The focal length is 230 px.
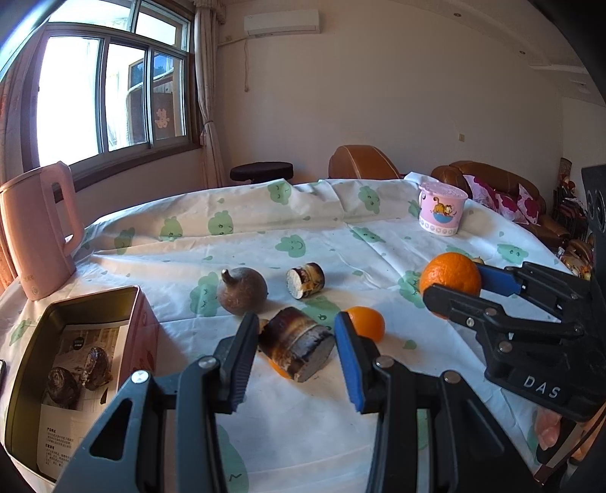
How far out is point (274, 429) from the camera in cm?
12.5

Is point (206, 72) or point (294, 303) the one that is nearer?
point (294, 303)

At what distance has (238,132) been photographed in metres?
2.213

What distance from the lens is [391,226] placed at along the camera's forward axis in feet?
1.318

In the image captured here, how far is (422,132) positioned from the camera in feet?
6.679

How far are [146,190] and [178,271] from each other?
1473 millimetres

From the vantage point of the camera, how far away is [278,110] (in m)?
2.087

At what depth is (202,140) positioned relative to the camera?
1.963 m

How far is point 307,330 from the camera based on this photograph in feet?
0.368

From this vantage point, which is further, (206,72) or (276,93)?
(276,93)

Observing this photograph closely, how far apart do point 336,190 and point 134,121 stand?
1732 millimetres

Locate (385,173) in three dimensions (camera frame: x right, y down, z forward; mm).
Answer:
(527, -504, 1228)

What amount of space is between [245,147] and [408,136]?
1.812 meters

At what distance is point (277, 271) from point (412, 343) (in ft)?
0.581

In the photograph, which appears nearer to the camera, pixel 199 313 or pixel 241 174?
pixel 199 313

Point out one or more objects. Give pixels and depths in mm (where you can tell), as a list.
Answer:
- orange (448, 272): 123 mm
- dark brown cane chunk (299, 346): 107 mm
- pink kettle (38, 231)
- stem (226, 276): 193 mm
- open tin box (22, 380)

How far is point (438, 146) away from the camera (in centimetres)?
207.7

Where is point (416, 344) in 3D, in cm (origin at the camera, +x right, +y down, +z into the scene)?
(10.9, 7.7, 18.0)
